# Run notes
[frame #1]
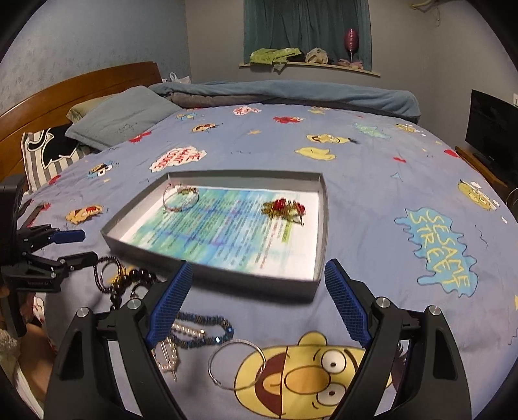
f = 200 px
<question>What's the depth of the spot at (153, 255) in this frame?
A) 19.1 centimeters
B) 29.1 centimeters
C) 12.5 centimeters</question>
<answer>A)</answer>
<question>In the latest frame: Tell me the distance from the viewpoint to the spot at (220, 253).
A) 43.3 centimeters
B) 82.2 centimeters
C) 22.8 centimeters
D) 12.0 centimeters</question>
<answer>C)</answer>
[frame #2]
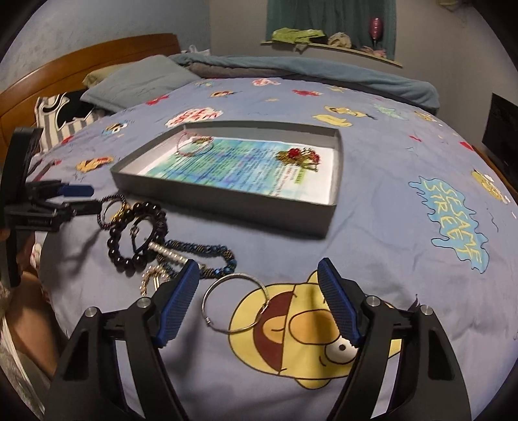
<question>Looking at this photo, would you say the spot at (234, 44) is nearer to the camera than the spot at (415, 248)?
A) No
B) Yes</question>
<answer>A)</answer>
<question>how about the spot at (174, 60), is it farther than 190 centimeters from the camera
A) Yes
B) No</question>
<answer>B)</answer>
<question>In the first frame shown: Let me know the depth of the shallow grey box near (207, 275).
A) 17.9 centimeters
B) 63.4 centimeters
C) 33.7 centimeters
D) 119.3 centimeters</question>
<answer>A)</answer>
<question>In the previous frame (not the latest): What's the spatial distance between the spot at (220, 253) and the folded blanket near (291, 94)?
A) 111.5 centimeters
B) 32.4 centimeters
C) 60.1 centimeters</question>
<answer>A)</answer>
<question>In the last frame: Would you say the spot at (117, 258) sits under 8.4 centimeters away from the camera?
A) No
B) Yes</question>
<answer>A)</answer>
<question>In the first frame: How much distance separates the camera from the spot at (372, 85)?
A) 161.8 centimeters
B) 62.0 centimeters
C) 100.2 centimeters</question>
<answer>A)</answer>
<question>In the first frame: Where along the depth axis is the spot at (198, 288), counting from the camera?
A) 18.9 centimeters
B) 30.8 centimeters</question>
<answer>A)</answer>
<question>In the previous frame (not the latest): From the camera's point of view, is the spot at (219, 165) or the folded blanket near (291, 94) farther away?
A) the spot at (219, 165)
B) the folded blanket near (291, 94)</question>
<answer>B)</answer>
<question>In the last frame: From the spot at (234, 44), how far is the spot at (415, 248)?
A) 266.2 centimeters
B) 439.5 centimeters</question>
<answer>A)</answer>
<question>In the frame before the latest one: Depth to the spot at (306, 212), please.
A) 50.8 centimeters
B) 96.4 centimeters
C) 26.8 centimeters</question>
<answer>C)</answer>
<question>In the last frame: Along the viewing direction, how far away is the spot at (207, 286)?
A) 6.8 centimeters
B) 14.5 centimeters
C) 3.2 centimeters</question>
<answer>B)</answer>
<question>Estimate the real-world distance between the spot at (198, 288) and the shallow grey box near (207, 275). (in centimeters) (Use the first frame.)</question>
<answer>2.6 centimeters</answer>
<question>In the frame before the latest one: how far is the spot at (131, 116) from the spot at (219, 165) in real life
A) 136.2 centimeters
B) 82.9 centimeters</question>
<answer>B)</answer>
